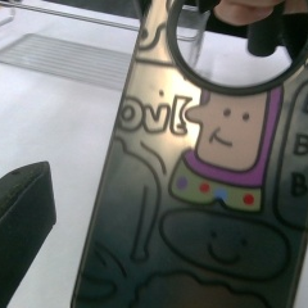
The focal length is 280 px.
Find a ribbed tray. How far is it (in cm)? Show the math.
Position in the image: (63, 54)
Endpoints: (5, 46), (122, 71)
Apparent size = √((122 - 5)² + (71 - 46)²) = 120 px
True size ≈ 14.9 cm
Depth = focal length × true size / apparent size = 280 × 14.9 / 120 = 34.8 cm
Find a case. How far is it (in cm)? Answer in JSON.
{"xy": [193, 255], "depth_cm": 10.3}
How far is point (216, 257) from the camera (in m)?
0.102
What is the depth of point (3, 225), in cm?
6.0
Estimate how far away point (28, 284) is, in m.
0.156
